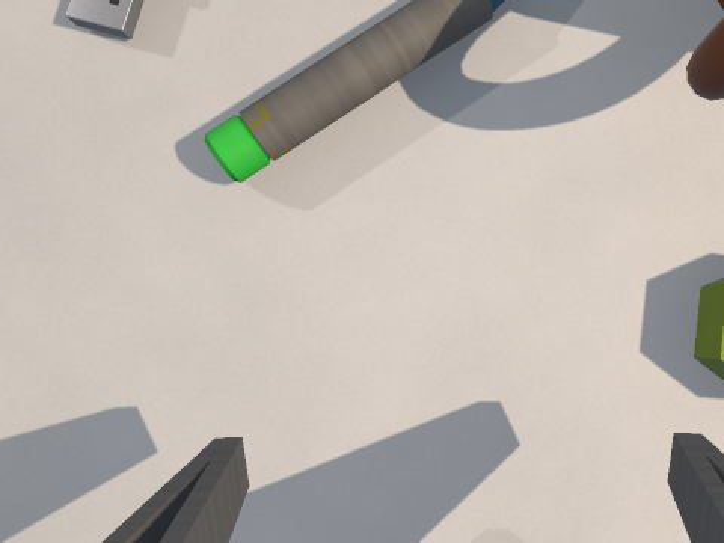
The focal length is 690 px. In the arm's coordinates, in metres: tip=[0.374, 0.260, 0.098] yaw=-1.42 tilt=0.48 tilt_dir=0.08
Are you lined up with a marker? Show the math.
Marker: at (343, 82)
Spot straight below the gripper: (452, 435)
Offset right in the image: about -0.021 m
Offset up in the image: about 0.070 m
Image right, in the arm's axes = (cos(yaw), sin(yaw)) = (cos(-1.42), sin(-1.42)) = (0.150, -0.989)
Image up, in the arm's axes = (-sin(yaw), cos(yaw)) = (0.989, 0.150)
Move = offset right * image right + offset up * image up = -0.021 * (0.150, -0.989) + 0.070 * (0.989, 0.150) = (0.066, 0.031) m
Goal = tip + move = (0.374, 0.260) + (0.066, 0.031) = (0.440, 0.291) m
Distance to move = sqrt(0.066^2 + 0.031^2) = 0.073 m
Lined up (within 0.02 m)? 0.073 >= 0.02, so no
